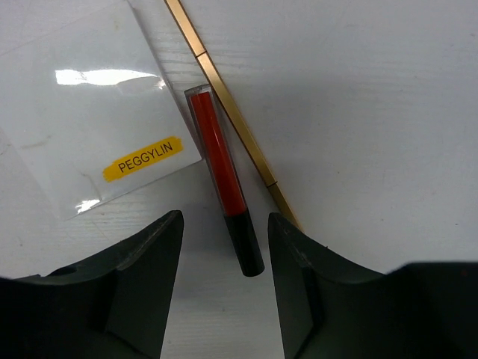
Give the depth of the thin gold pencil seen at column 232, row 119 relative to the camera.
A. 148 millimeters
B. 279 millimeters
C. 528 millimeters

A

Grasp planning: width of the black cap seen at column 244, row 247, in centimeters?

1.3 centimeters.

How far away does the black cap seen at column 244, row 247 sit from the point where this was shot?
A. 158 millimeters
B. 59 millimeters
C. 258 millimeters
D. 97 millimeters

A

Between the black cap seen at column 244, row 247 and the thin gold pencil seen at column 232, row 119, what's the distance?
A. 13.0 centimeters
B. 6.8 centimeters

B

